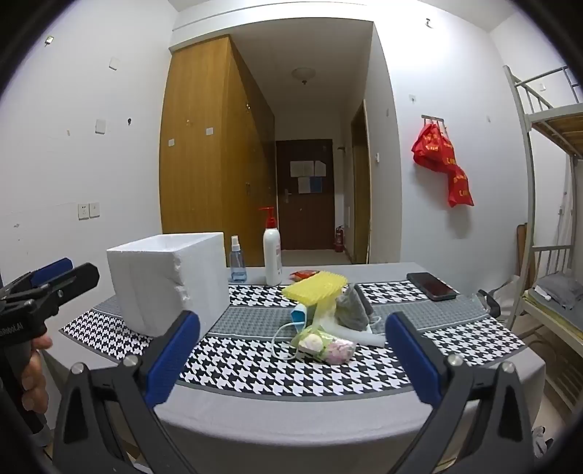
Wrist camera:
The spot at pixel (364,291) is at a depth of 51.9 cm.
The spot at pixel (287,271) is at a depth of 69.7 cm.
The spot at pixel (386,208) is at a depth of 169.4 cm.
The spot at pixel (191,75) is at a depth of 135.7 cm.
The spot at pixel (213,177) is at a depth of 154.8 cm.
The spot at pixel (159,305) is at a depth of 30.2 cm.
